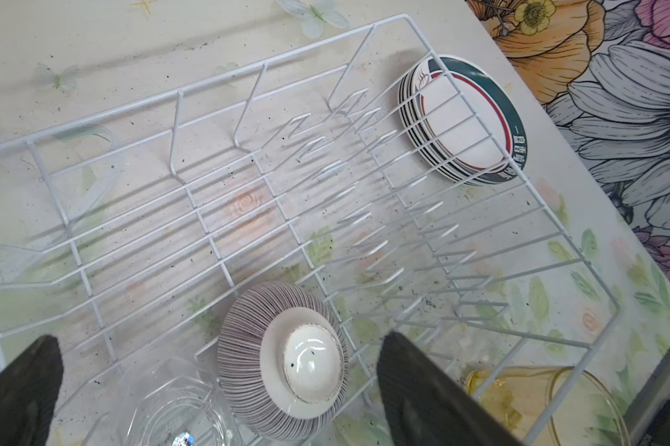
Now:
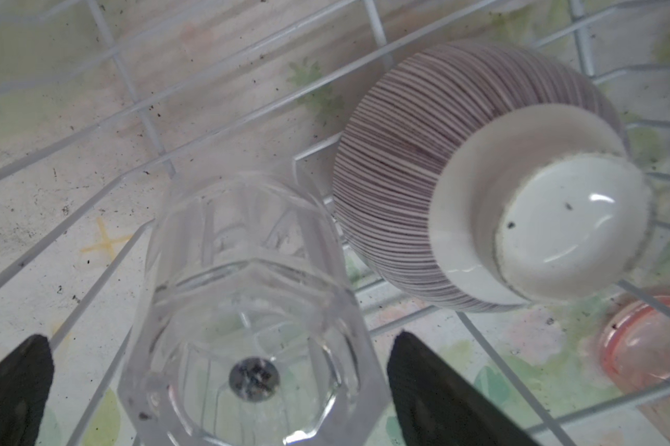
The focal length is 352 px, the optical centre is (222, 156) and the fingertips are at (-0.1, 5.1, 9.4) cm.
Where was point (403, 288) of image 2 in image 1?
[260, 428]
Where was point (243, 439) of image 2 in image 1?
out of view
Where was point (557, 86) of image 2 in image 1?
[299, 300]
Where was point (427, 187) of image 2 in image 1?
[257, 353]
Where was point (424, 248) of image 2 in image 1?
[262, 389]
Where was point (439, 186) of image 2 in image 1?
[261, 351]
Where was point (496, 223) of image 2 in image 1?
[283, 363]
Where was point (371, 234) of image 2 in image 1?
[238, 390]
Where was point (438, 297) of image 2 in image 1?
[275, 426]
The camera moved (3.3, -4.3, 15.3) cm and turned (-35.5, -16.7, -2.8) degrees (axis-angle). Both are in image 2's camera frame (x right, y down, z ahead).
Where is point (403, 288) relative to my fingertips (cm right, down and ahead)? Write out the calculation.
Same point in image 1: (260, 428)
Lens distortion: small, but non-square pixels can throw off triangulation
Estimated depth ≈ 15.0 cm
Right of the camera ≈ 7.7 cm
Down from the camera ≈ 5.3 cm
Offset = (right, down, depth) - fingertips = (7.7, 5.3, 15.0) - (-0.1, 5.1, 9.4) = (7.8, 0.2, 5.6) cm
Would the fingertips close on that exact spot? no
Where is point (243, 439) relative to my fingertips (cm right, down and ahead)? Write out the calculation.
Same point in image 1: out of view, so can't triangulate
Estimated depth ≈ 9.0 cm
Right of the camera ≈ 0.6 cm
Down from the camera ≈ 6.8 cm
Offset = (right, down, depth) - fingertips = (0.6, 6.8, 9.0) - (-0.1, 5.1, 9.4) = (0.7, 1.7, -0.4) cm
Would the fingertips close on that exact spot? maybe
